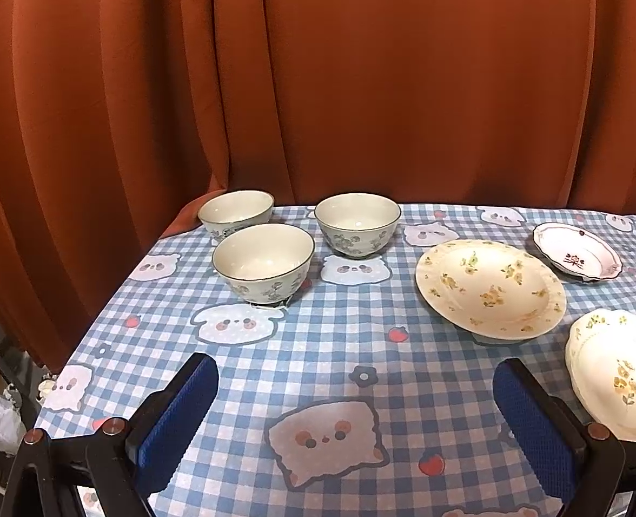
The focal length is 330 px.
Question: please estimate depth for pixel (348, 252)
Answer in millimeters.
Answer: 472 millimeters

Question: I want to know how far pixel (391, 56) is from the camera. Answer in millimeters.
Answer: 473 millimeters

Question: Out of pixel (126, 469) and pixel (490, 355), which is closer in?
Answer: pixel (126, 469)

Question: Pixel (575, 216) is how far from the camera? Answer in millimeters.
Answer: 565 millimeters

Question: How far away from the viewer does pixel (415, 506) sit? Answer in millimeters.
Answer: 204 millimeters

